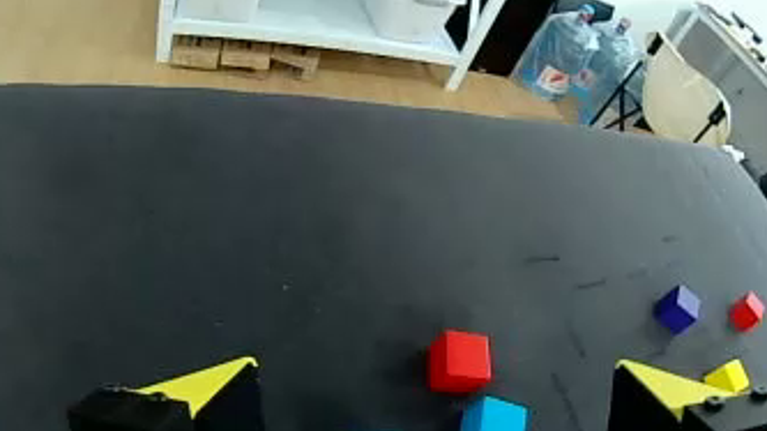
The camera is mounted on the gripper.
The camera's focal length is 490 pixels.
> If you stood behind the lens, would the small purple cube at x=676, y=307 be on your right compared to the red cube at x=461, y=369?
yes
> A person faces the camera. To push the red cube at x=461, y=369 toward the small purple cube at x=676, y=307, which way should they slide it, their left or right?
left
